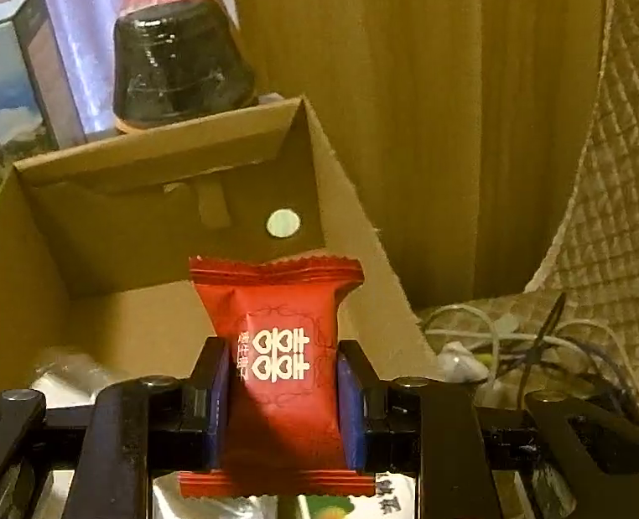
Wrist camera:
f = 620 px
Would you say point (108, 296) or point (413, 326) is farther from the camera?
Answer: point (108, 296)
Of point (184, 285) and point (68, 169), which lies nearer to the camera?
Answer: point (68, 169)
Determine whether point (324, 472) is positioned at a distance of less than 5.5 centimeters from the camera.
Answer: no
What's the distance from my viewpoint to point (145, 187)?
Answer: roughly 41.7 centimeters
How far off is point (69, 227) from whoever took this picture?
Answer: roughly 42.4 centimeters
